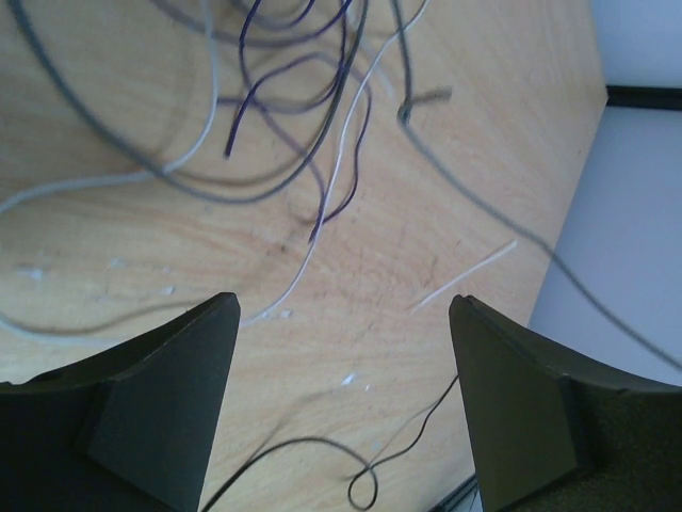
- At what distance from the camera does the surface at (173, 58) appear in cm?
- Estimated at 15.5 centimetres.
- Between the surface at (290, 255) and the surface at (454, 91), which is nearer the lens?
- The surface at (290, 255).
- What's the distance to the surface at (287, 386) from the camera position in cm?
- Its depth is about 26.7 centimetres.
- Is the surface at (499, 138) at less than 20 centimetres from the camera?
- no
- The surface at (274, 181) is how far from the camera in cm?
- The camera is 21.0 centimetres from the surface at (274, 181).
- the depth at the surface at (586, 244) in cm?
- About 75.6 centimetres from the camera.
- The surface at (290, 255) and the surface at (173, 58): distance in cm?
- Close to 11.4 centimetres.
